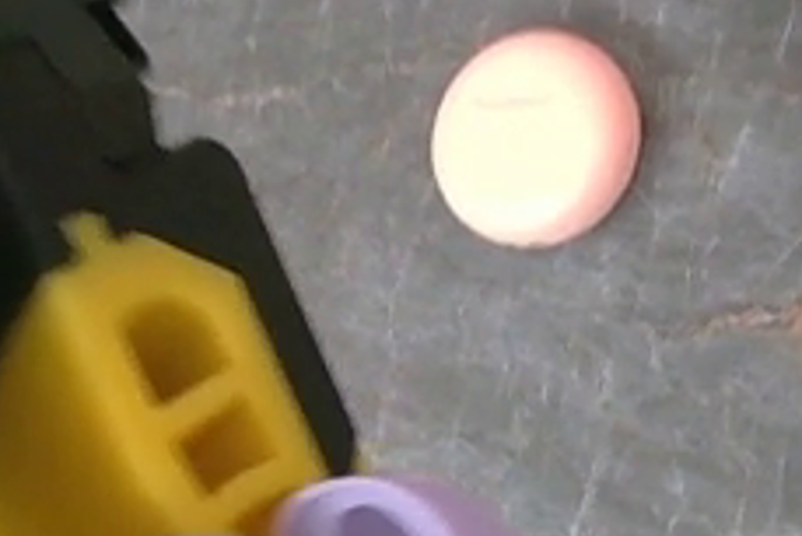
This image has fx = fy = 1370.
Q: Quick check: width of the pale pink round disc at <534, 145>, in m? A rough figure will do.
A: 0.05
